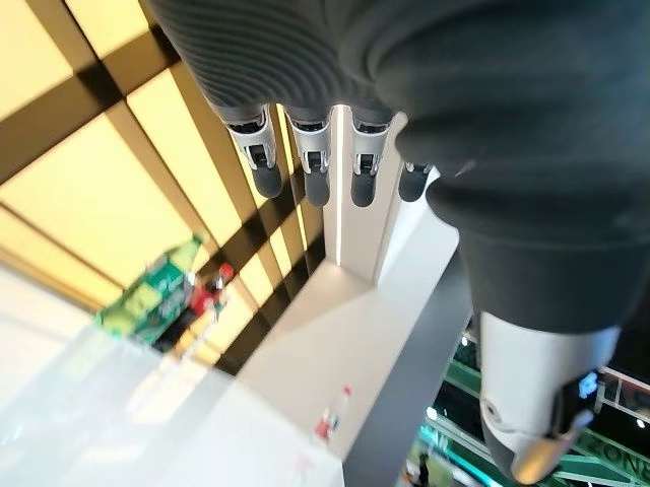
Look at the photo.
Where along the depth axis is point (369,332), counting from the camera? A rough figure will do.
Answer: 1302 millimetres
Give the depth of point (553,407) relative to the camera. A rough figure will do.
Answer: 89 millimetres
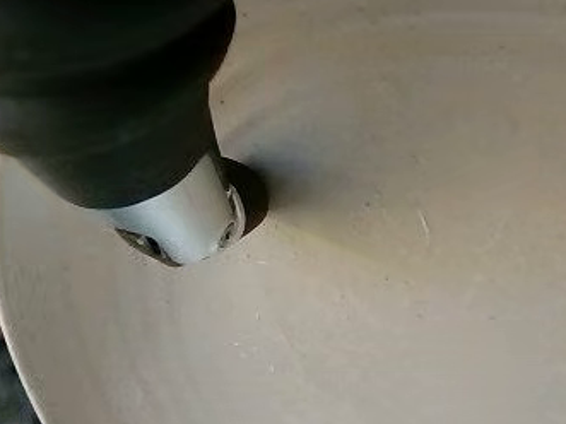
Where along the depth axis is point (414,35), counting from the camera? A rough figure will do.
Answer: 127 millimetres
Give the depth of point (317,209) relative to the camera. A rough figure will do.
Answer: 136 millimetres
